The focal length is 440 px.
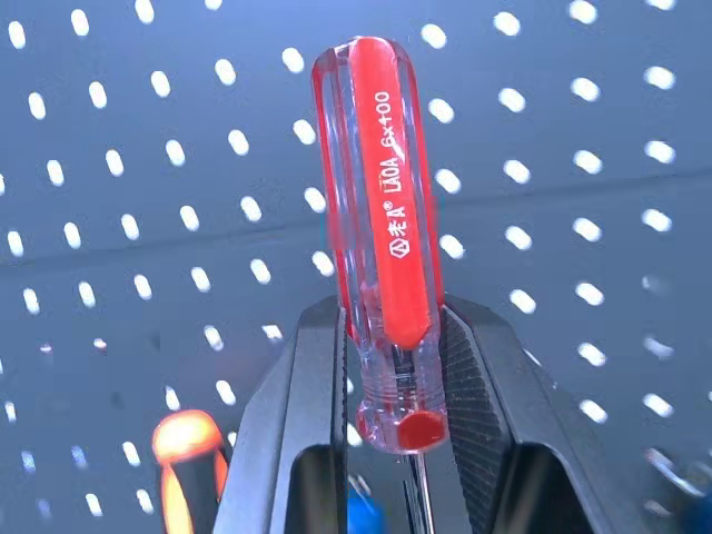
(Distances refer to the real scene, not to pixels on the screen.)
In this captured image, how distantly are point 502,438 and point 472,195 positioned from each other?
0.379ft

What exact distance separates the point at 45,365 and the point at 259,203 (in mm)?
121

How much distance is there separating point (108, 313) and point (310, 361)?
5.78 inches

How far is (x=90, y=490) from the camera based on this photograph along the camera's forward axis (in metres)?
0.196

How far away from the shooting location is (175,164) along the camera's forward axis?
0.169 meters

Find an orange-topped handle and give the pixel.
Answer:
(184, 445)

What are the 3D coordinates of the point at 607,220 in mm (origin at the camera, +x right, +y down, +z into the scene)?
(93, -17, 160)

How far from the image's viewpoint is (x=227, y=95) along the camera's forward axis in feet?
0.534

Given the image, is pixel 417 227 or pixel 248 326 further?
pixel 248 326

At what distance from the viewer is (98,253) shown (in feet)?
0.583

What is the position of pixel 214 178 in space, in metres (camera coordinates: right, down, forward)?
(-0.054, -0.034, 0.169)

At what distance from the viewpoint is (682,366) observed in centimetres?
16.6

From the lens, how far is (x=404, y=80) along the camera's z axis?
0.297 ft

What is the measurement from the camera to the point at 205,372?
0.597 feet

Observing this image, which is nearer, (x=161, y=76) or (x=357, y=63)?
(x=357, y=63)

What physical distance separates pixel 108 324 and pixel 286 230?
3.40 inches

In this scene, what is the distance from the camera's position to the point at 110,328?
0.600 feet

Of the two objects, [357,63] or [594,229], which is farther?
[594,229]
